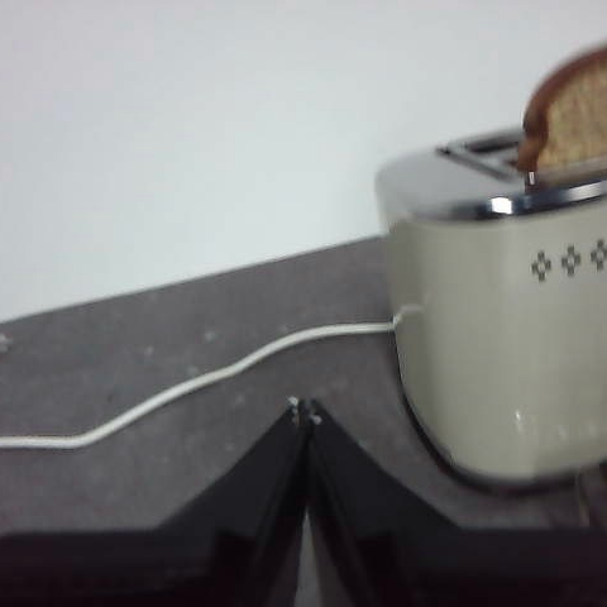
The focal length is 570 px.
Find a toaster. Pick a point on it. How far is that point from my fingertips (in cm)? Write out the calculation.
Where the fingertips would meet: at (305, 420), depth ≈ 13.3 cm
Toaster: at (544, 290), depth ≈ 26.1 cm
Ahead = object depth − fingertip depth = 26.1 − 13.3 = 12.8 cm
Right of the fingertips ≈ 10.8 cm
Down from the fingertips ≈ -3.3 cm
Distance = √(ahead² + right² + down²) = √(12.8² + 10.8² + (-3.3)²) = 17.1 cm
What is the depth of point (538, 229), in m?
0.250
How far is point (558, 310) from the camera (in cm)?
26.5
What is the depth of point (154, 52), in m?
0.675
